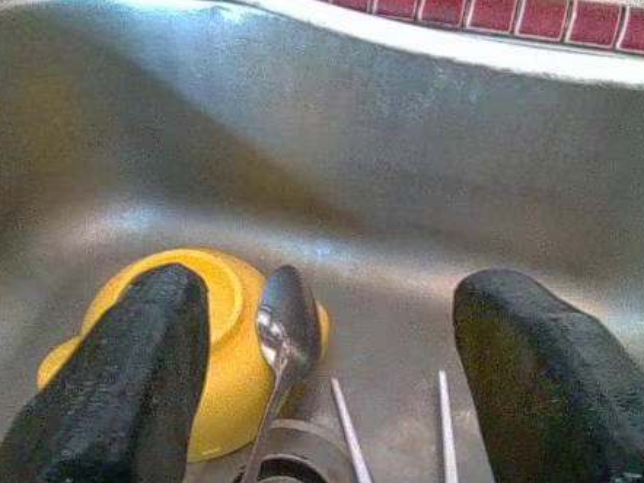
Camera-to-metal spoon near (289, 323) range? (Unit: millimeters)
275 mm
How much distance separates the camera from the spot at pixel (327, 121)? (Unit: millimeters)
275 mm
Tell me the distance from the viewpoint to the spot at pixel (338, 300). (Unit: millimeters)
314 mm
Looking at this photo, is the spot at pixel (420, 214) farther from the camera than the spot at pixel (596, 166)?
yes
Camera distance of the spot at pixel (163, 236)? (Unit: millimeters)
332 mm
